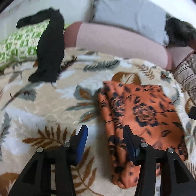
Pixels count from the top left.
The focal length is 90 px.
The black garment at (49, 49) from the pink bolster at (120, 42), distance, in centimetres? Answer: In the real scene, the black garment at (49, 49) and the pink bolster at (120, 42) are separated by 36.6 centimetres, point to point.
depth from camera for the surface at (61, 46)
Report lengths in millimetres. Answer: The surface at (61, 46) lies at roughly 351 millimetres from the camera.
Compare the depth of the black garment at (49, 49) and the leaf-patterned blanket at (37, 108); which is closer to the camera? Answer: Between the black garment at (49, 49) and the leaf-patterned blanket at (37, 108), the lens is nearest to the leaf-patterned blanket.
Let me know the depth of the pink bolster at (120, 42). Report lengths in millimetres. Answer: From the lens, the pink bolster at (120, 42) is about 443 millimetres away.
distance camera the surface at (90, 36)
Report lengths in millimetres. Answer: The estimated depth of the surface at (90, 36) from the camera is 416 millimetres.
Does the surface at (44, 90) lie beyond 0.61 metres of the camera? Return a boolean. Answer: false
